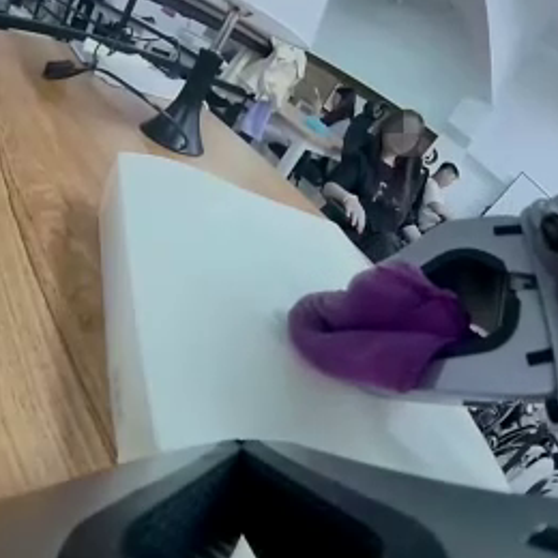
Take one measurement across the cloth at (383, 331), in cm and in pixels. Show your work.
Real size: about 5.5 cm
Edges: (344, 290), (424, 374)
Size in the image = sqrt((424 - 344)^2 + (374 - 290)^2) = 116 px
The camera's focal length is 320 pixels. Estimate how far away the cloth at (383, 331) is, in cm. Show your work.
Distance from the camera = focal length * real size / size in the image = 320 * 5.5 / 116 = 15.2 cm
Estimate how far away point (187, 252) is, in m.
0.176
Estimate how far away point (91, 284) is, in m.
0.201
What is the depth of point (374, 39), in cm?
333.5
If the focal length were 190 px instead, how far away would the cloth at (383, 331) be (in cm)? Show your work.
Distance from the camera = focal length * real size / size in the image = 190 * 5.5 / 116 = 9.0 cm
